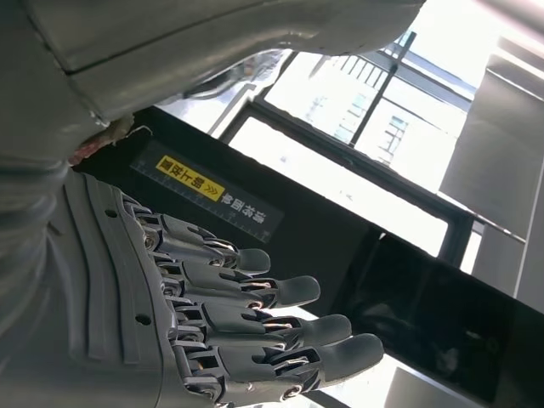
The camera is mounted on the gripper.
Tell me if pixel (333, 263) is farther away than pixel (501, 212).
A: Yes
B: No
B
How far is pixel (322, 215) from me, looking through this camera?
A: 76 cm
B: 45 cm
B
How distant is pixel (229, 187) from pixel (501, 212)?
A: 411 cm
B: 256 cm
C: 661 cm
B
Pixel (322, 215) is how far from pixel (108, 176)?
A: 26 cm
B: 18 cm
A
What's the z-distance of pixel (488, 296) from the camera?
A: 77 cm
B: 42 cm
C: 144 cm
B
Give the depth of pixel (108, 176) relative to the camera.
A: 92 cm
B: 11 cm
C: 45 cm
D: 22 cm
C
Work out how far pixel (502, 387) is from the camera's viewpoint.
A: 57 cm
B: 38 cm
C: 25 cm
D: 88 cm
B
